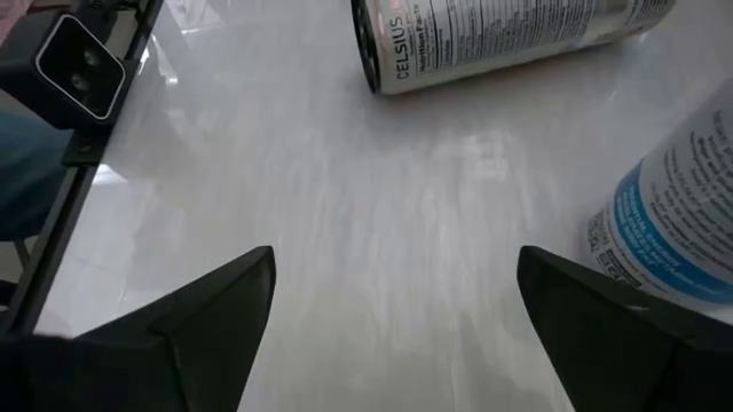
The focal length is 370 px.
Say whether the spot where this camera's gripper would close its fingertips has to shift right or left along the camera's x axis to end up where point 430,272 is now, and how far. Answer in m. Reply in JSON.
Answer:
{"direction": "right", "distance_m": 0.019}

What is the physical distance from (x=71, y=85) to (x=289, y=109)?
111 mm

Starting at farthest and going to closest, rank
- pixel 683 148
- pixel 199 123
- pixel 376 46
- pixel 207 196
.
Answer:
1. pixel 199 123
2. pixel 207 196
3. pixel 376 46
4. pixel 683 148

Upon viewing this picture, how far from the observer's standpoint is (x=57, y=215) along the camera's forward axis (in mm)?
196

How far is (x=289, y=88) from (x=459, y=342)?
17.1 centimetres

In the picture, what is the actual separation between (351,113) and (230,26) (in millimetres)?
121

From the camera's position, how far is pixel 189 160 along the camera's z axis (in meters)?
0.21

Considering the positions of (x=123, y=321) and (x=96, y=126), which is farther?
(x=96, y=126)

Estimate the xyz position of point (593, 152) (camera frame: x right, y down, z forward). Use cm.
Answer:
(11.8, -2.7, 18.9)

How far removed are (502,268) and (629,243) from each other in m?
0.05

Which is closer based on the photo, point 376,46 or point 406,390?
point 406,390

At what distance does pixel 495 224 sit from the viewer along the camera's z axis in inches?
6.94

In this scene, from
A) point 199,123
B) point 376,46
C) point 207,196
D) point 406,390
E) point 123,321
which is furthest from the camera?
point 199,123

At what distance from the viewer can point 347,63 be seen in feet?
0.76

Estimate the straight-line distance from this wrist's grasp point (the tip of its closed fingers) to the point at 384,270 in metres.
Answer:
0.06

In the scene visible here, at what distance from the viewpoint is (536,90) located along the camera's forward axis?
0.689 ft

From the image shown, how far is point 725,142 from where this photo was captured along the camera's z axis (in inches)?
3.62

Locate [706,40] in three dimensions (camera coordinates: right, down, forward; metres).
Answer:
(0.200, -0.097, 0.216)

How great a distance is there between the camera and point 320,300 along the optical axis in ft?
0.55

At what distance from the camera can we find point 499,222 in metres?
0.18

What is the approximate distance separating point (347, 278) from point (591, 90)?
17.1 cm

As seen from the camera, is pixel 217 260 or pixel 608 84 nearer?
pixel 217 260

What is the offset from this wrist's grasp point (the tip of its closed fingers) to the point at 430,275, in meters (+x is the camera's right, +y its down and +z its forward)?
(0.019, 0.013, 0.059)

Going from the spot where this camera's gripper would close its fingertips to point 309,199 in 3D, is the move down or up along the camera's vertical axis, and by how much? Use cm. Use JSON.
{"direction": "up", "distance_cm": 2.2}

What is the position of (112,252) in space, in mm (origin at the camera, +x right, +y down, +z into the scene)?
(-128, 24, 188)

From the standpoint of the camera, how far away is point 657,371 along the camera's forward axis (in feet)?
0.21

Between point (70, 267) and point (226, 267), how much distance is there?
0.15 metres
